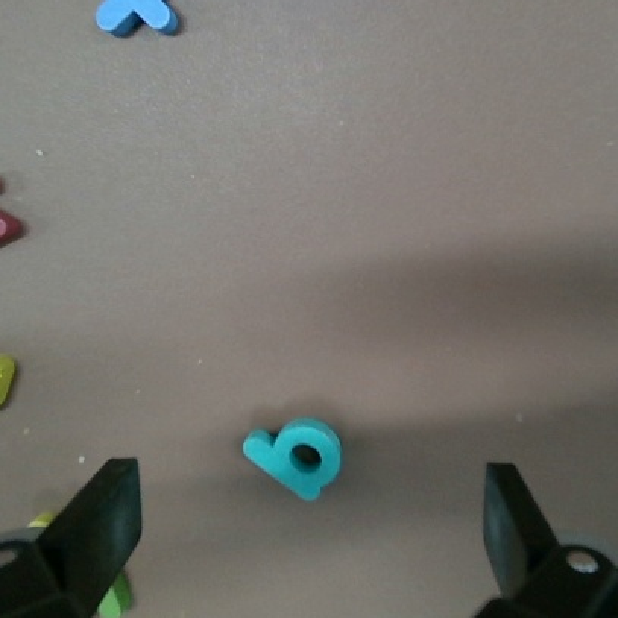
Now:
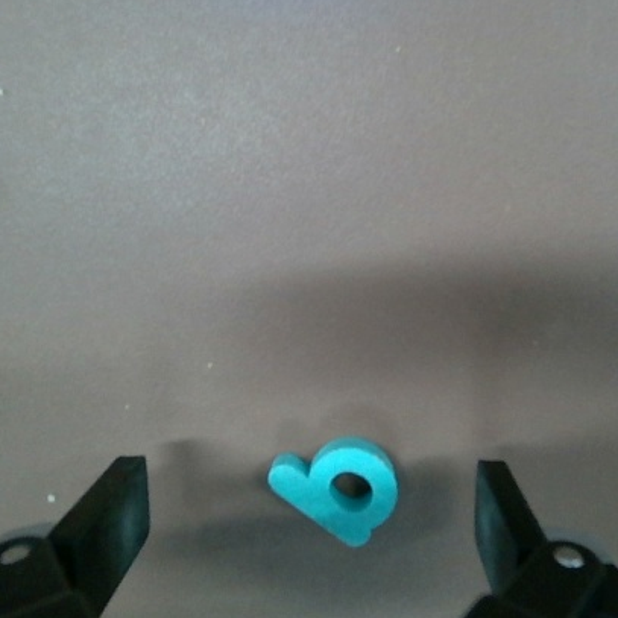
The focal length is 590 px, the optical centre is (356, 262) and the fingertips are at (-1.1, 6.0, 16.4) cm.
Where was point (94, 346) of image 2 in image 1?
[113, 346]
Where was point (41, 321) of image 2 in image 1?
[73, 326]
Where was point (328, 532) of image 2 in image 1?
[288, 489]
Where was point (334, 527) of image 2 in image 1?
[293, 485]
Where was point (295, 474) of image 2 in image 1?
[263, 445]
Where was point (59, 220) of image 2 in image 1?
[86, 249]
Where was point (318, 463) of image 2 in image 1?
[281, 437]
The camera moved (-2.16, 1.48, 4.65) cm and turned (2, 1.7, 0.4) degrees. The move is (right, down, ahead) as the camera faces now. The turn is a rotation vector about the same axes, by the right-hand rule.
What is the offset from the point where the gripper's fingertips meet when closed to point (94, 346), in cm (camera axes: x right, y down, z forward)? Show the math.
Same point in image 1: (113, 346)
Lens distortion: small
With the camera's turn undone = (113, 346) rotated by (-2, -1.7, -0.4) degrees = (91, 370)
Disparity in y = 370 − 346 = 24 px
Pixels from centre = 370 − 262 = 108 px
Depth = (focal length × move down − pixels from centre × move ahead) / disparity = (590 × 1.48 − 108 × 4.65) / 24 = (873.2 − 502.2) / 24 = 371 / 24 = 15.5 cm
Right of the camera = (x − centre x) × depth / focal length = (94 − 356) × 15.5 / 590 = -6.9 cm
Down from the camera = (y − centre y) × depth / focal length = (346 − 262) × 15.5 / 590 = 2.2 cm
Offset = (right, down, depth) − fingertips = (-6.9, 2.2, 15.5) − (-1.1, 6.0, 16.4) = (-5.8, -3.8, -0.9) cm
If I closed now, would that point be between the fingertips? no
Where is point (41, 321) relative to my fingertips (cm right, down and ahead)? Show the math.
Same point in image 1: (73, 326)
Lens distortion: small
With the camera's turn undone = (73, 326) rotated by (-2, -1.7, -0.4) degrees = (50, 350)
Disparity in y = 350 − 321 = 29 px
Pixels from centre = 350 − 262 = 88 px
Depth = (focal length × move down − pixels from centre × move ahead) / disparity = (590 × 1.48 − 88 × 4.65) / 29 = (873.2 − 409.2) / 29 = 464 / 29 = 16.0 cm
Right of the camera = (x − centre x) × depth / focal length = (41 − 356) × 16.0 / 590 = -8.5 cm
Down from the camera = (y − centre y) × depth / focal length = (321 − 262) × 16.0 / 590 = 1.6 cm
Offset = (right, down, depth) − fingertips = (-8.5, 1.6, 16.0) − (-1.1, 6.0, 16.4) = (-7.4, -4.4, -0.4) cm
If I closed now, would that point be between the fingertips? no
